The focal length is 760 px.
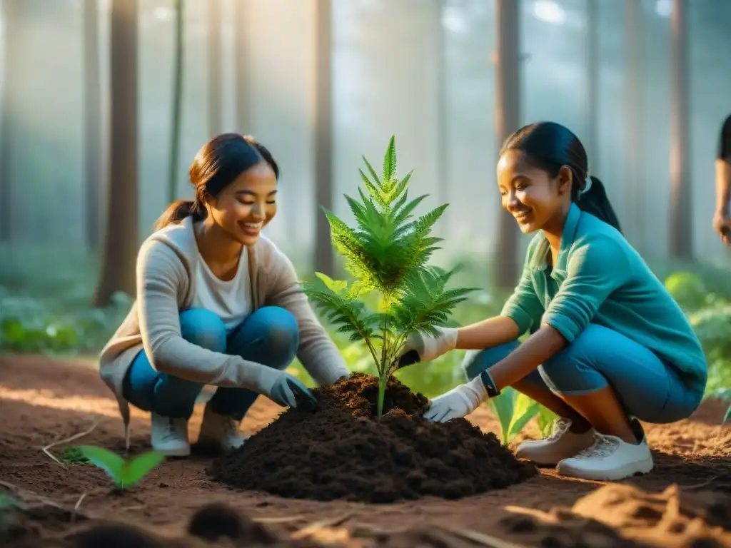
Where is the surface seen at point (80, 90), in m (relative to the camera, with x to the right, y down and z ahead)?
(-11.42, -7.36, 30.28)

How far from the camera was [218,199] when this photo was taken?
293 centimetres

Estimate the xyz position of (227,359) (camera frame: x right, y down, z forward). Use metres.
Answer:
(-0.50, 0.31, 2.74)

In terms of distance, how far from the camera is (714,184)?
30.7 metres

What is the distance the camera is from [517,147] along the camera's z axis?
2.74 metres

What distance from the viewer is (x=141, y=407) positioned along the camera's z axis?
3256mm

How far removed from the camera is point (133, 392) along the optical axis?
319cm

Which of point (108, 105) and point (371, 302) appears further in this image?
point (108, 105)

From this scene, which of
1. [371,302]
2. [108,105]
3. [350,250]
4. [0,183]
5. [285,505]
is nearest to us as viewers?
[285,505]

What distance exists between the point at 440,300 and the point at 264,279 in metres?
0.96

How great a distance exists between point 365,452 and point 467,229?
31.0 meters

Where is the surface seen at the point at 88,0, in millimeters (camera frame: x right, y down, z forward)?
(-5402, -5347, 14766)

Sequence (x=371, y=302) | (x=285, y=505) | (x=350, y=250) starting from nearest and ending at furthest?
(x=285, y=505), (x=350, y=250), (x=371, y=302)

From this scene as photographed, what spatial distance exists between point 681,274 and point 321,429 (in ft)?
23.8

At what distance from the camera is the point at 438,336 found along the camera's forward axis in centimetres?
280

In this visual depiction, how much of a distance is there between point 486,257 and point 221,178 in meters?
15.8

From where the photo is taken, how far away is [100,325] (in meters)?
7.62

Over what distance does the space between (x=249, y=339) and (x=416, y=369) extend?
2.01 metres

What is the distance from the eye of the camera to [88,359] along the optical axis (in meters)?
6.73

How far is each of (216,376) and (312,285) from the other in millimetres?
487

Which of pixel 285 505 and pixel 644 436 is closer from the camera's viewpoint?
pixel 285 505

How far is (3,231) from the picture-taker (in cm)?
1816

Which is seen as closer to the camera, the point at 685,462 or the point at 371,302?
the point at 685,462
